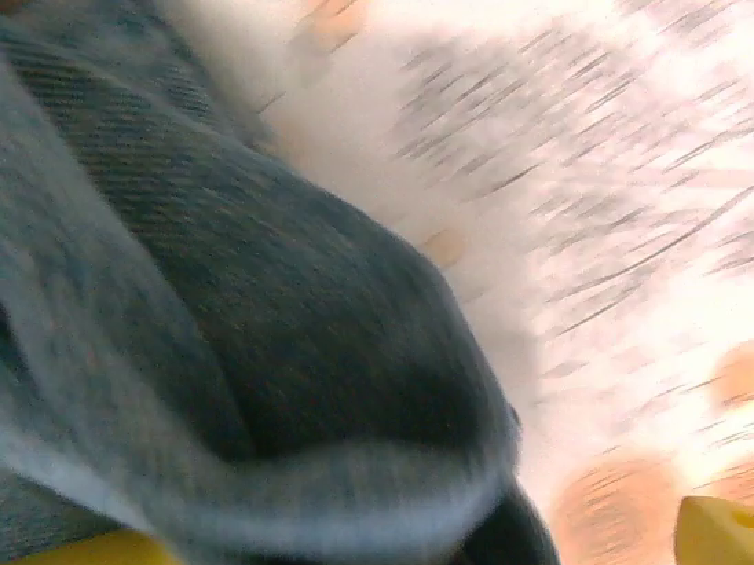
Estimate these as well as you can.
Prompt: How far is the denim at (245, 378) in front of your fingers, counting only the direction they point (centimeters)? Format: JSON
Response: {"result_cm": 2.1}

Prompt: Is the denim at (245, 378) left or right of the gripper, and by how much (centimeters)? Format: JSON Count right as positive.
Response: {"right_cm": -4.1}

